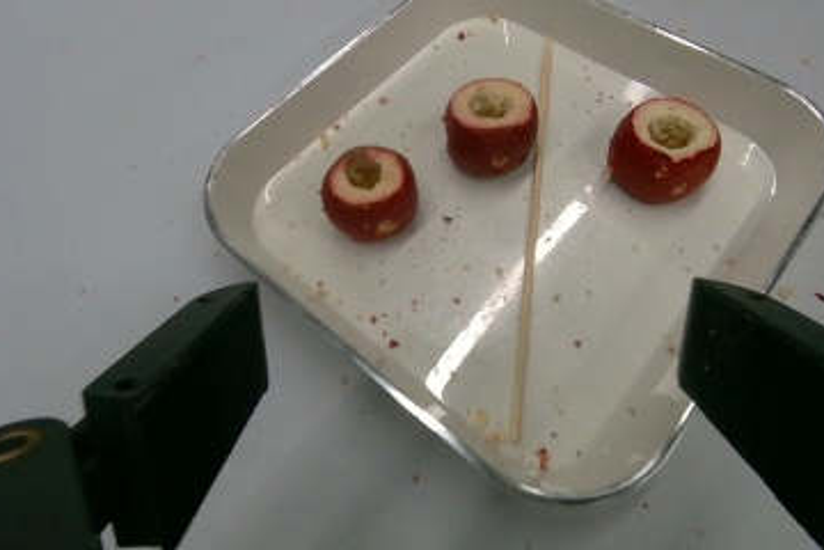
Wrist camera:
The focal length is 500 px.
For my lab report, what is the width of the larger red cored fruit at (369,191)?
0.028 m.

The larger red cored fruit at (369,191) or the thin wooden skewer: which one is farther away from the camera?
The thin wooden skewer.

